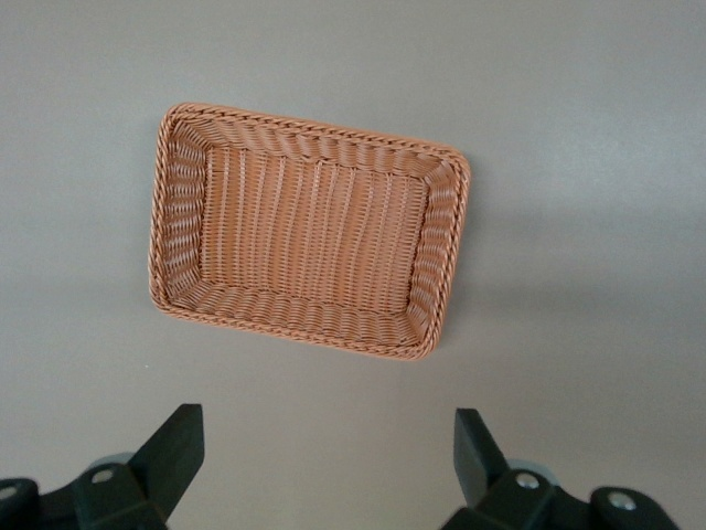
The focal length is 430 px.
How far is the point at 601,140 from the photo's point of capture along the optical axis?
0.503 meters

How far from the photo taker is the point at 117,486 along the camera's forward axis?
0.335 ft

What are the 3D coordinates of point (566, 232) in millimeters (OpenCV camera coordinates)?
(259, -46, 524)

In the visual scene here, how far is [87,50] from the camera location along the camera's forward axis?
514mm

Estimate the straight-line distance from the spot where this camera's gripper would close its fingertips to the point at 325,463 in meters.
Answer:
0.483

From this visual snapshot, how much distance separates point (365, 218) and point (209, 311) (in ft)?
0.725

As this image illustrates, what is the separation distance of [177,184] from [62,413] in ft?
1.266

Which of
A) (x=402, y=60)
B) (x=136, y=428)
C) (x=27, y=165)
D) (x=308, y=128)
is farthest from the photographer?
(x=136, y=428)

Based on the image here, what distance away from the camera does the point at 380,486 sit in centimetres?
60.0

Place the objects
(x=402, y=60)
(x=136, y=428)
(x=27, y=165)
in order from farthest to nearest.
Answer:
(x=136, y=428), (x=27, y=165), (x=402, y=60)

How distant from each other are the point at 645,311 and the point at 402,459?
373 mm

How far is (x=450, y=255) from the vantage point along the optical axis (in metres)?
0.476

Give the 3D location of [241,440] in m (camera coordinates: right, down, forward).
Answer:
(-0.162, 0.239, 0.598)

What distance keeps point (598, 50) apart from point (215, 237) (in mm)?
506

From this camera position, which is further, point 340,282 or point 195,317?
point 340,282

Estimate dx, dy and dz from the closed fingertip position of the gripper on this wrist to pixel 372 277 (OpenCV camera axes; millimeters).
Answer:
(30, -52, 378)

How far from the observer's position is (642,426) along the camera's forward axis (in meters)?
0.565

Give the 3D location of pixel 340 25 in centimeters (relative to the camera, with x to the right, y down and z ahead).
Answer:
(-1.9, -28.4, 49.5)

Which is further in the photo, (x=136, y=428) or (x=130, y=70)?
(x=136, y=428)

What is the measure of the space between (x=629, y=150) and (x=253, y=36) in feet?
1.529

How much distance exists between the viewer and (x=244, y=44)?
50.3cm

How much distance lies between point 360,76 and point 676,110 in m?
0.371

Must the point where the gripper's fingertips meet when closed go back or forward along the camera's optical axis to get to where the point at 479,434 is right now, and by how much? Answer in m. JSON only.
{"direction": "back", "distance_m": 0.035}

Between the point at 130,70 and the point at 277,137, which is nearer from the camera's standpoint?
the point at 277,137

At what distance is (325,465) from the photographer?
59.9cm

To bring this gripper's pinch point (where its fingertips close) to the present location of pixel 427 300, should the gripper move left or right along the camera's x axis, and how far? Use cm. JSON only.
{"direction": "right", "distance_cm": 9.5}

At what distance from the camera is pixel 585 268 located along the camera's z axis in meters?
0.532
